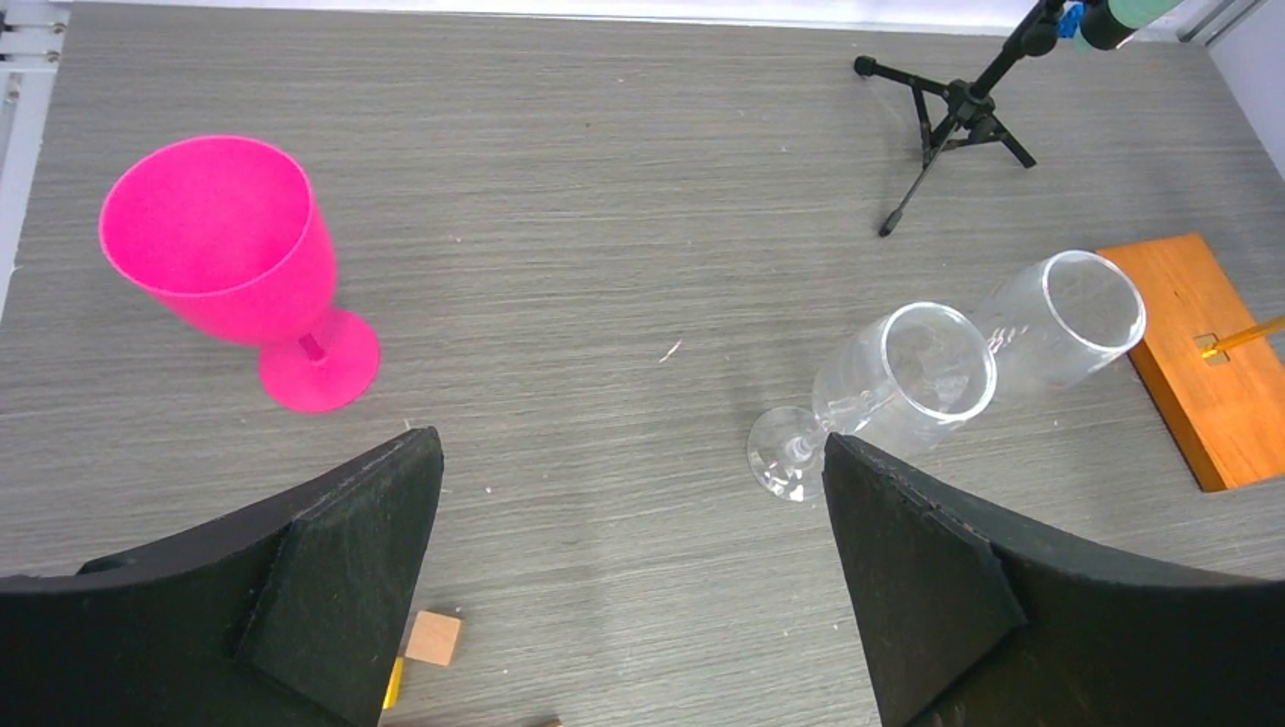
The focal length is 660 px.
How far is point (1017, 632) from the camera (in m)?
0.07
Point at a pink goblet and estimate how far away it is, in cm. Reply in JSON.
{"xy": [211, 226], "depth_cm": 32.4}
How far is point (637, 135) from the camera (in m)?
0.55
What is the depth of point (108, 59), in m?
0.49
